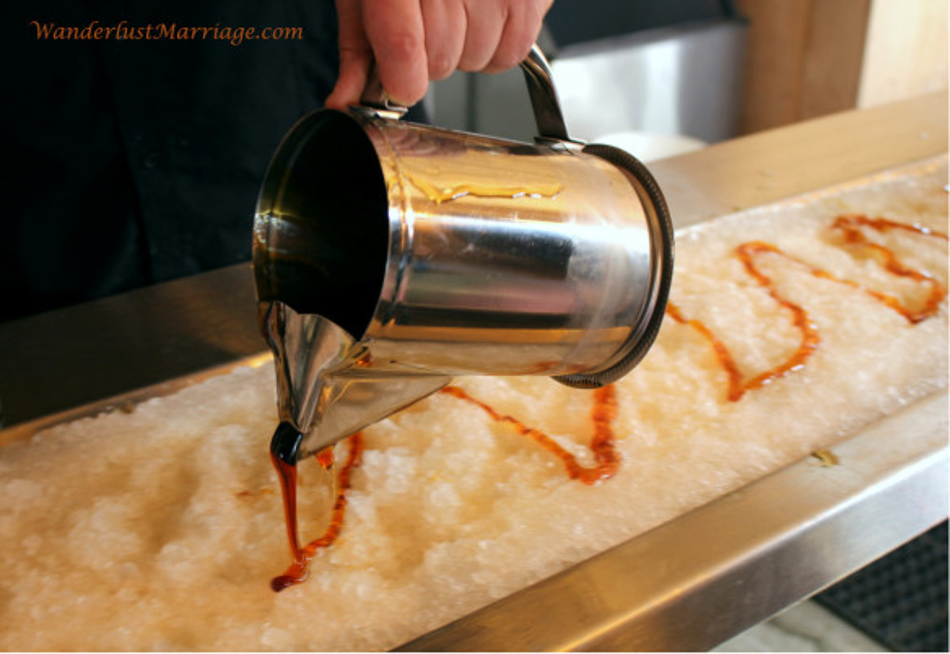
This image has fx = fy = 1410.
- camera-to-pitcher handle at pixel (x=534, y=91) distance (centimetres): 62.5
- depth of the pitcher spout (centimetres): 54.7
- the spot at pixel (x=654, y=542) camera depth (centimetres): 59.0
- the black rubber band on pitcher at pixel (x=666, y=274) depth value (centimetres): 59.3
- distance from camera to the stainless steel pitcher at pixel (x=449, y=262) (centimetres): 52.7
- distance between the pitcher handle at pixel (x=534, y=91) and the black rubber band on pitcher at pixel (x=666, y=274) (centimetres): 10.3
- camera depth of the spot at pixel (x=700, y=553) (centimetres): 58.2
